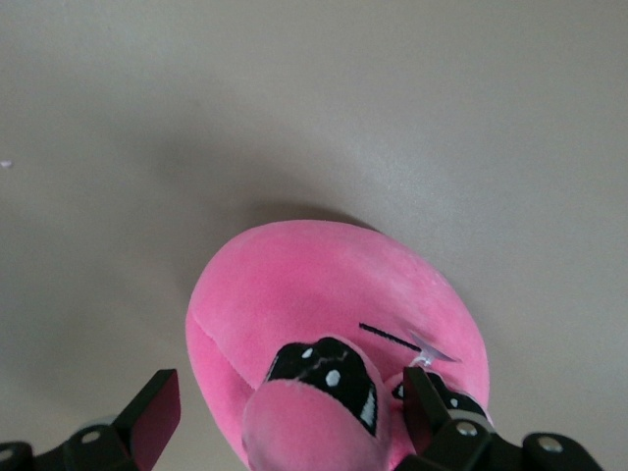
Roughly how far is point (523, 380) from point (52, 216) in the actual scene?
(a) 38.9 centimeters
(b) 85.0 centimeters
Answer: (a)
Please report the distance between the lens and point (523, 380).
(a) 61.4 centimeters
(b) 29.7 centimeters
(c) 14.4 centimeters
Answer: (b)
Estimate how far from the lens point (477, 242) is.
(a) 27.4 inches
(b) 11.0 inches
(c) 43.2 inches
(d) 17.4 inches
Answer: (b)
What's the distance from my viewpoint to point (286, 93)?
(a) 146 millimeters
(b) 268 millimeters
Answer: (b)
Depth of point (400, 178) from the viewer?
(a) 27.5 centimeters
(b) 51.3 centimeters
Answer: (a)
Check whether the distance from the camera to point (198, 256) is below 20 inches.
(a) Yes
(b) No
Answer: (a)
